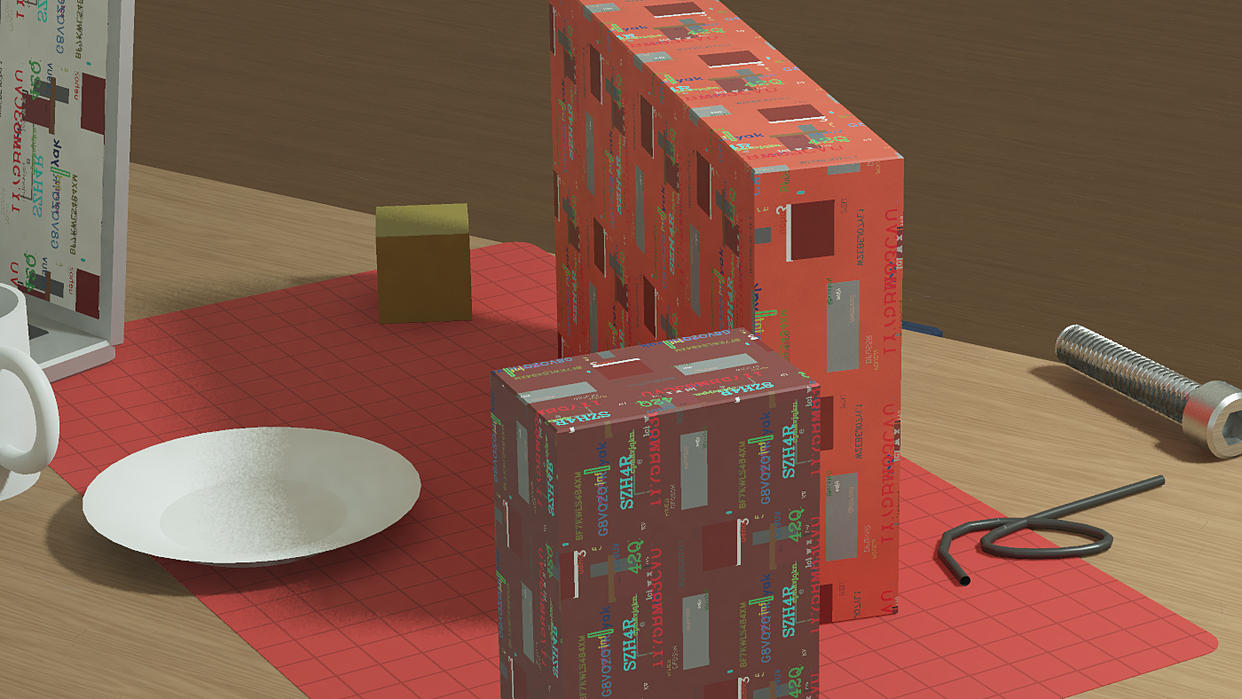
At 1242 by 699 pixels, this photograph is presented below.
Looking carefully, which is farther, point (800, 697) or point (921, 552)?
point (921, 552)

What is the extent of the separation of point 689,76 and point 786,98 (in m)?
0.050

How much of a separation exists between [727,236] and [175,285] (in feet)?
1.620

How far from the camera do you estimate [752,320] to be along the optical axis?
1304 millimetres

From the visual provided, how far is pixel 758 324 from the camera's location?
1302 mm

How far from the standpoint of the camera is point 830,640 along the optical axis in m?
1.343

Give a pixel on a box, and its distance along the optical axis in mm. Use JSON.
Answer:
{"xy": [737, 237], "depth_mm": 1310}

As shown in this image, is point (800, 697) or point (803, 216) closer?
point (800, 697)

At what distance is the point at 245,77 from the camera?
4.482m

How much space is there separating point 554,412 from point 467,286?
0.572 m

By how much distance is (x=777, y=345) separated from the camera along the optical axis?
1.307m

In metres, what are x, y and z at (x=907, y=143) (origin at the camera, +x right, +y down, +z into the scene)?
(0.350, -0.252, 4.171)

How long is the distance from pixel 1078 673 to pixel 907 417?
26.5 cm

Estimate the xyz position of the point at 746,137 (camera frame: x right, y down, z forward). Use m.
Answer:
(0.049, -0.082, 1.318)

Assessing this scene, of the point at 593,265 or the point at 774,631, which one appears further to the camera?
the point at 593,265

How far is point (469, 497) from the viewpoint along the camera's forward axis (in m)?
1.480

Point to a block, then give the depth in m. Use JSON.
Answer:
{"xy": [423, 263], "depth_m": 1.669}

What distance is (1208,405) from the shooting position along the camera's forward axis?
149.5 centimetres

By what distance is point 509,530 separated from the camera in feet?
3.773
